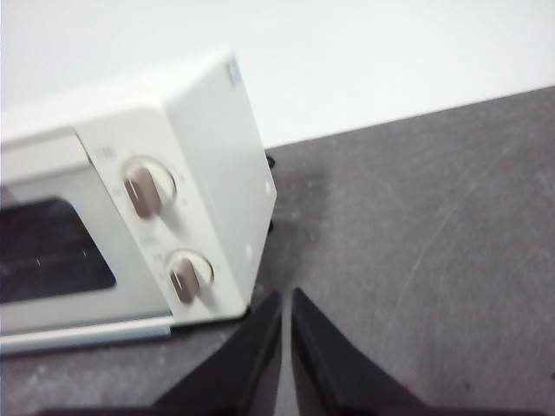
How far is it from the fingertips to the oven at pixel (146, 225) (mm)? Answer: 187mm.
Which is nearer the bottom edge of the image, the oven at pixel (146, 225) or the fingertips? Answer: The fingertips.
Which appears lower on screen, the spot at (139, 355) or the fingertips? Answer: The spot at (139, 355).
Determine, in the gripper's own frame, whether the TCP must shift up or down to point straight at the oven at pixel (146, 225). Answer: Down.
